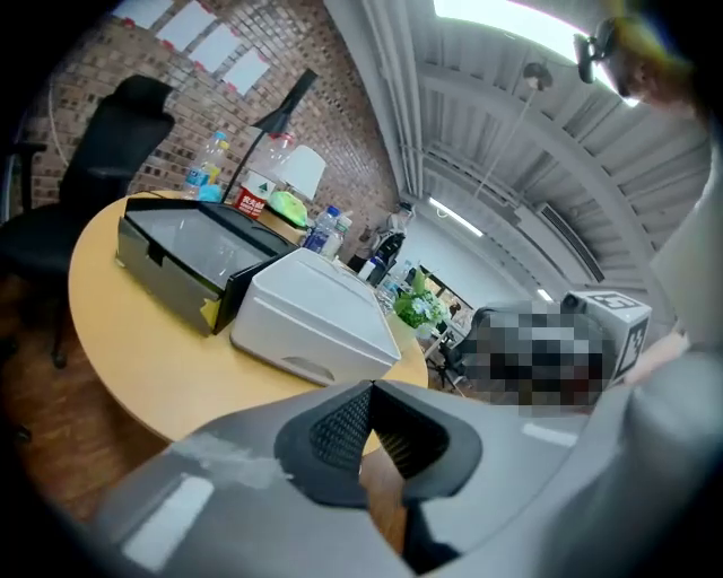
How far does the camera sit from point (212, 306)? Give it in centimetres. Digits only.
13.2
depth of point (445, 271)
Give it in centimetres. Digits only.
363.0
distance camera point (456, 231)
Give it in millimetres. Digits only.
3291
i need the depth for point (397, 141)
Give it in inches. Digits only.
79.1
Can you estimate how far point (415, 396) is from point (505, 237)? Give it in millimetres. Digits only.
3919
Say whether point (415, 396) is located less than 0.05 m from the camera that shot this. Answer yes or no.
no
